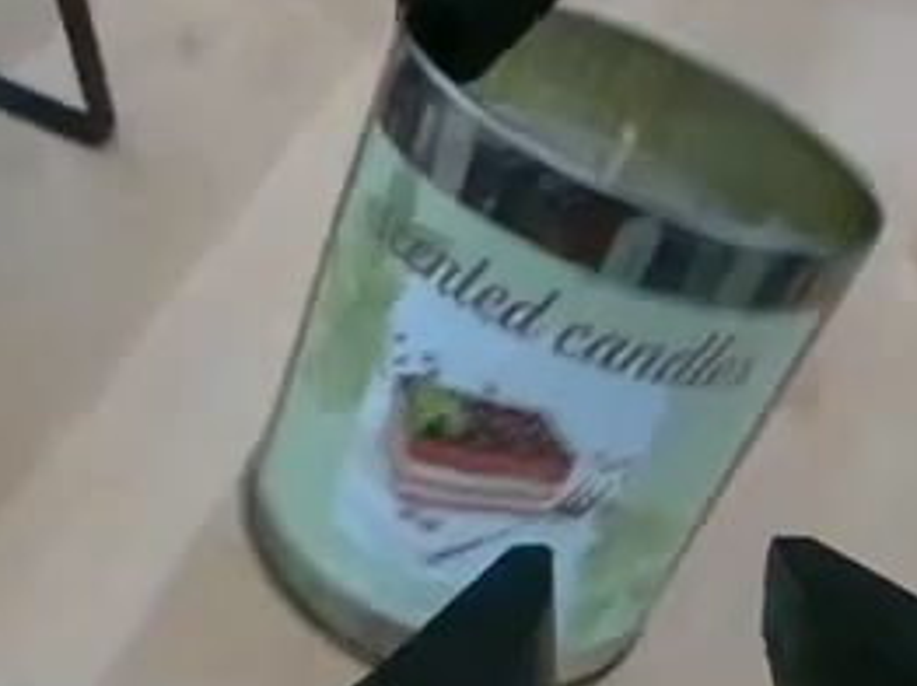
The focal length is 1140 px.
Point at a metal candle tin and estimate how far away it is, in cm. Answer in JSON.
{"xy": [603, 232], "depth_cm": 13.6}
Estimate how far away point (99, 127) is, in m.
0.355
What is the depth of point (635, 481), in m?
0.156
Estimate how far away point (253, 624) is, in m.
0.284
